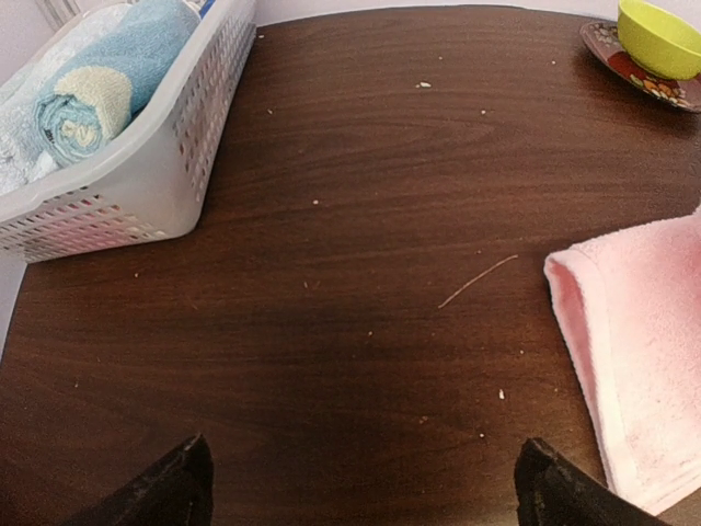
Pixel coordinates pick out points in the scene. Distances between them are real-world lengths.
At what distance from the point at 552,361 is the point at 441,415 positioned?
0.206 ft

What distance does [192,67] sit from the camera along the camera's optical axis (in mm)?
141

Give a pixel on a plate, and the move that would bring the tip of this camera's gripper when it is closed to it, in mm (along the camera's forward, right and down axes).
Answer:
(613, 49), offset (182, 266, -288)

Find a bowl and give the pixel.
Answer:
[657,38]

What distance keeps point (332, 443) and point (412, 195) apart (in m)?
0.146

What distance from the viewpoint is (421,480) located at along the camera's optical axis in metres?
0.148

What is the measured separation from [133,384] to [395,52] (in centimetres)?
33.8

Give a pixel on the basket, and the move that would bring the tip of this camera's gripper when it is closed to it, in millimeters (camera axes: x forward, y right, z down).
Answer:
(142, 197), offset (71, -112, -92)

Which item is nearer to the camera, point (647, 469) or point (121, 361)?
point (647, 469)

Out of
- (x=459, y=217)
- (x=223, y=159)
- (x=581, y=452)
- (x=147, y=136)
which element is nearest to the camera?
(x=147, y=136)

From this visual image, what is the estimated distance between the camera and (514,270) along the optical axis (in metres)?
0.189

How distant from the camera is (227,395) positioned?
17.6 cm

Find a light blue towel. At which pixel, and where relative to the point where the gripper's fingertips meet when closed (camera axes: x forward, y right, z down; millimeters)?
(82, 99), offset (23, -121, -128)

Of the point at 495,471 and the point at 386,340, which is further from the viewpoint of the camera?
the point at 386,340

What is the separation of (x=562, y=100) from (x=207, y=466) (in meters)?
0.332

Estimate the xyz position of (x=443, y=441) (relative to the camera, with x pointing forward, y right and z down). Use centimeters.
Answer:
(15.5, 3.8, 7.7)

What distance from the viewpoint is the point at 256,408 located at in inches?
6.73

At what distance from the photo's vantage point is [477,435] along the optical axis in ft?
0.505

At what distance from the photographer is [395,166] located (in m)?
0.231

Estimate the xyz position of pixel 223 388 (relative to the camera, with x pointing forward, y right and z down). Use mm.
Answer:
(177, -71, 60)

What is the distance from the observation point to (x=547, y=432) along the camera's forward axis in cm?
14.9
